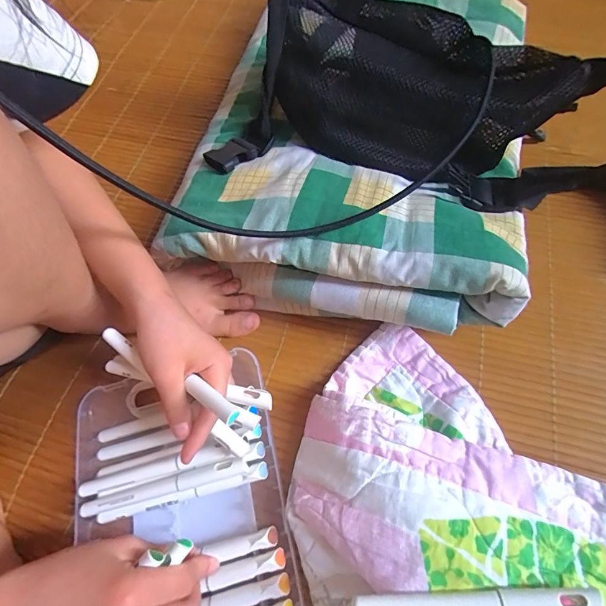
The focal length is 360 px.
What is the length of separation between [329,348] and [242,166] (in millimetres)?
204

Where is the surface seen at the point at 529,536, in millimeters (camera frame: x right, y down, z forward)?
(140, 143, 228)

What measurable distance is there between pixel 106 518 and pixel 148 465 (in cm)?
5.0

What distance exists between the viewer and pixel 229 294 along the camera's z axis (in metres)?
0.360

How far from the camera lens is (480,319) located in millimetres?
293

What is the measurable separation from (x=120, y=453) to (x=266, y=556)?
0.142m

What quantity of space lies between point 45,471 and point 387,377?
302 millimetres

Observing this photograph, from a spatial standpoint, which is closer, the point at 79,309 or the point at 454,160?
the point at 79,309

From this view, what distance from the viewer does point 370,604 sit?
21.5 centimetres

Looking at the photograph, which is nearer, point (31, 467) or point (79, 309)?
point (79, 309)

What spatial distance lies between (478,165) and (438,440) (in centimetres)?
24.2

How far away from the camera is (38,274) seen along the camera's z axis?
0.591 ft

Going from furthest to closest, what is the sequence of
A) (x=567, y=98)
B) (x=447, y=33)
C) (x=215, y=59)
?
1. (x=215, y=59)
2. (x=447, y=33)
3. (x=567, y=98)

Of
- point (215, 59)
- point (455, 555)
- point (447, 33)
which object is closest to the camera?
point (455, 555)

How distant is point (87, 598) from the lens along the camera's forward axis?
0.222 m

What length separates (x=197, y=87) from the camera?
50.8cm

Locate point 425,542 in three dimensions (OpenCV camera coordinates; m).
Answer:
(0.074, 0.141, 0.225)

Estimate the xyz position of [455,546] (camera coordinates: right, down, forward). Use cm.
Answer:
(9.1, 14.3, 22.2)

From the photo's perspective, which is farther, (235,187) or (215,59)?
(215,59)

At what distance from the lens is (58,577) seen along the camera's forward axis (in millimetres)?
232

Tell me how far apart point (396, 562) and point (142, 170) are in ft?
1.534

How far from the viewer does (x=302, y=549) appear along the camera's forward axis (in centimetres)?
26.8

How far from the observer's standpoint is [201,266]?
14.49 inches
